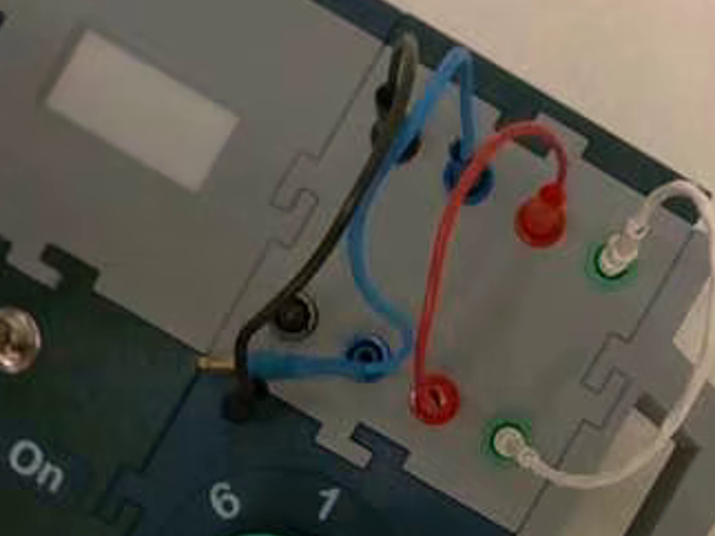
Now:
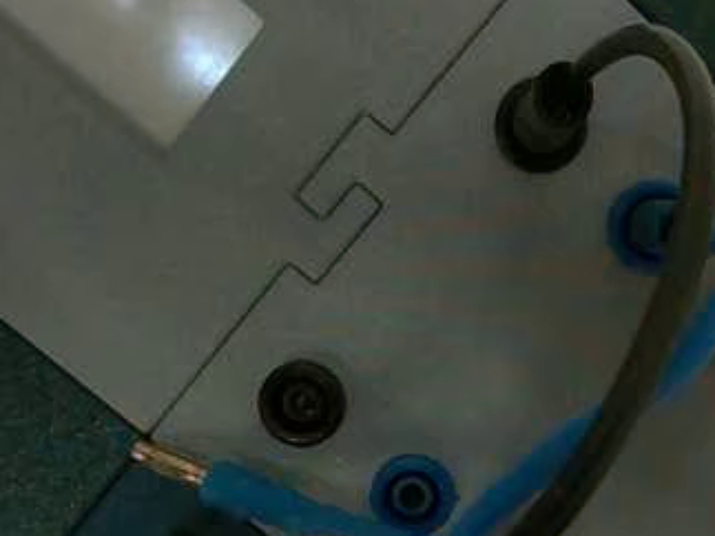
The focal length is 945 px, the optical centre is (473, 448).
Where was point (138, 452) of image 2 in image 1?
[202, 364]
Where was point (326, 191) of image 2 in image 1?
[287, 196]
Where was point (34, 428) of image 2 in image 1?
[140, 363]
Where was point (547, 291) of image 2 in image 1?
[419, 226]
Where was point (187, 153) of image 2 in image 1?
[207, 192]
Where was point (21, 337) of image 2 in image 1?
[127, 311]
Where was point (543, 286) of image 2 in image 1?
[416, 224]
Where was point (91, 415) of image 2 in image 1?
[173, 349]
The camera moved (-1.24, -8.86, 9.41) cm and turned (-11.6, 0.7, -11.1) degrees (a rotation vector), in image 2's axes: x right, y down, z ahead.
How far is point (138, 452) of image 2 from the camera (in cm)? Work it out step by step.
Match in image 1: (202, 364)
Lens distortion: small
Without the rotation = (202, 364) rotated by (11.6, -0.7, 11.1) degrees = (218, 110)
Disparity in y = 110 − 452 = -342 px
Pixels from centre = 110 − 448 = -338 px
Depth = (focal length × move down − pixels from centre × move ahead) / disparity = (945 × (-8.86) − (-338) × 9.41) / (-342) = (-8372.7 − (-3180.58)) / (-342) = -5192.12 / (-342) = 15.2 cm
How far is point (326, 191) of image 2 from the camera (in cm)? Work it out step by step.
Match in image 1: (287, 196)
Lens distortion: small
Without the rotation = (287, 196) rotated by (11.6, -0.7, 11.1) degrees = (335, -60)
Disparity in y = -60 − 191 = -251 px
Pixels from centre = -60 − 448 = -508 px
Depth = (focal length × move down − pixels from centre × move ahead) / disparity = (945 × (-8.86) − (-508) × 9.41) / (-251) = (-8372.7 − (-4780.28)) / (-251) = -3592.42 / (-251) = 14.3 cm
